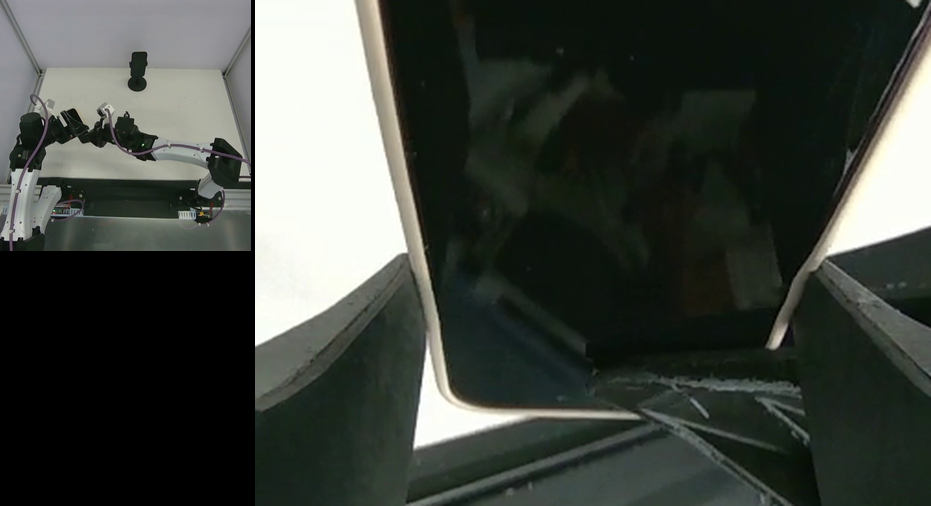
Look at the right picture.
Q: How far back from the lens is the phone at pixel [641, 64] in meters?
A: Measured from the camera, the phone at pixel [641, 64] is 0.094 metres away.
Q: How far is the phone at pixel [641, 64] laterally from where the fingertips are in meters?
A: Taken left-right from the claw, the phone at pixel [641, 64] is located 0.003 metres to the right.
